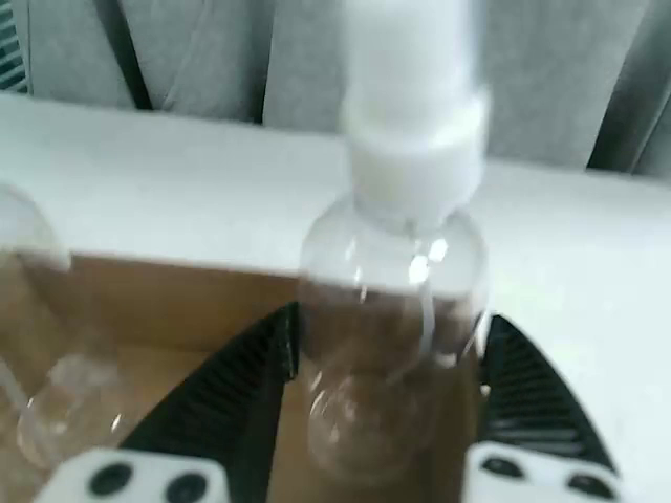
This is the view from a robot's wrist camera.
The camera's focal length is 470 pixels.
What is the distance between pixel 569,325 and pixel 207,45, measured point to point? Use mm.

277 mm

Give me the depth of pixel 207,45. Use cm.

32 cm

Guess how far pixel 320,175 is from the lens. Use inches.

11 in

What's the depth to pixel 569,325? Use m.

0.20 m

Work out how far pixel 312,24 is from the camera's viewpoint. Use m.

0.28 m

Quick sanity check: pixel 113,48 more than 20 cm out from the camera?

yep

